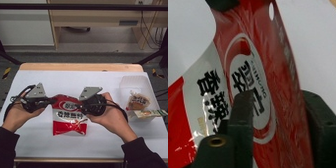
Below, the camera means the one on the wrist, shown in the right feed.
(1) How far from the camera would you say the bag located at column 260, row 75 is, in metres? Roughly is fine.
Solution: ~0.12 metres
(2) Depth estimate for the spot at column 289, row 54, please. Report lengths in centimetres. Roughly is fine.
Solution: ~8 centimetres
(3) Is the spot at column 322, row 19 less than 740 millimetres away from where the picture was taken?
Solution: yep
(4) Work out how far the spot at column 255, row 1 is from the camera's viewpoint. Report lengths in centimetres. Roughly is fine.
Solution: ~13 centimetres
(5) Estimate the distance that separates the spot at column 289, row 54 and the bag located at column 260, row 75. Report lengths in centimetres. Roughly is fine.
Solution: ~4 centimetres
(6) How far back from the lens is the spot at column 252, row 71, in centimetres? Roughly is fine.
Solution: ~14 centimetres
